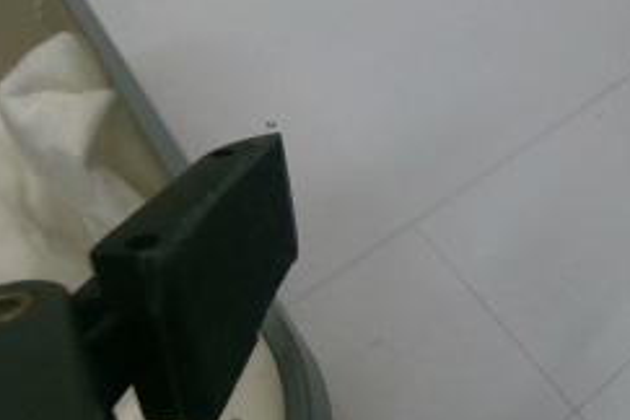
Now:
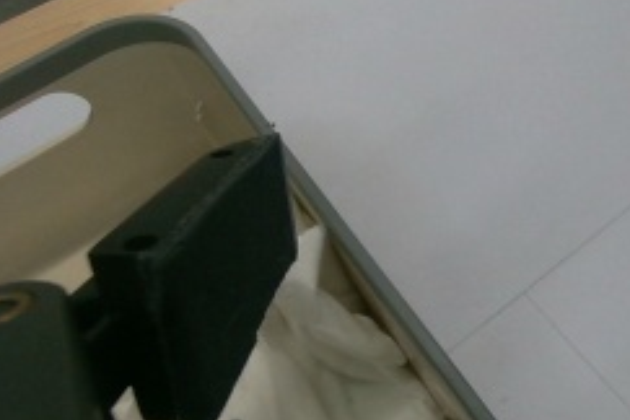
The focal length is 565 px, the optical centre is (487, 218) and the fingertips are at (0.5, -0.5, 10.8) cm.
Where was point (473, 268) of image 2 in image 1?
[356, 195]
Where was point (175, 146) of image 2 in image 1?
[16, 47]
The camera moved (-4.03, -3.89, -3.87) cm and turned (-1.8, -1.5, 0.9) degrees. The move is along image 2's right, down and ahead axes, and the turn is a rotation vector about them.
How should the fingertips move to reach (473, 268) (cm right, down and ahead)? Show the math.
Same point in image 1: (356, 195)
Lens distortion: small
With the camera's turn undone = (356, 195) rotated by (1.8, 1.5, -0.9) degrees = (371, 179)
Disparity in x = 371 - 473 = -102 px
Pixels from centre = 371 - 487 = -116 px
Depth = (focal length * move right - pixels from centre * move ahead) / disparity = (565 * (-4.03) - (-116) * (-3.87)) / (-102) = (-2276.95 - 448.92) / (-102) = -2725.87 / (-102) = 26.7 cm
Right of the camera = (x - centre x) * depth / focal length = (473 - 487) * 26.7 / 565 = -0.7 cm
Down from the camera = (y - centre y) * depth / focal length = (268 - 218) * 26.7 / 565 = 2.4 cm
Offset = (right, down, depth) - fingertips = (-0.7, 2.4, 26.7) - (0.5, -0.5, 10.8) = (-1.2, 2.9, 15.9) cm
Would the fingertips close on that exact spot? no
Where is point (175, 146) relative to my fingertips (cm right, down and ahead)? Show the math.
Same point in image 1: (16, 47)
Lens distortion: small
With the camera's turn undone = (16, 47) rotated by (1.8, 1.5, -0.9) degrees = (33, 39)
Disparity in x = 33 - 175 = -142 px
Pixels from centre = 33 - 487 = -454 px
Depth = (focal length * move right - pixels from centre * move ahead) / disparity = (565 * (-4.03) - (-454) * (-3.87)) / (-142) = (-2276.95 - 1756.98) / (-142) = -4033.93 / (-142) = 28.4 cm
Right of the camera ~ -15.8 cm
Down from the camera ~ -3.7 cm
Offset = (right, down, depth) - fingertips = (-15.8, -3.7, 28.4) - (0.5, -0.5, 10.8) = (-16.3, -3.2, 17.6) cm
Would the fingertips close on that exact spot? no
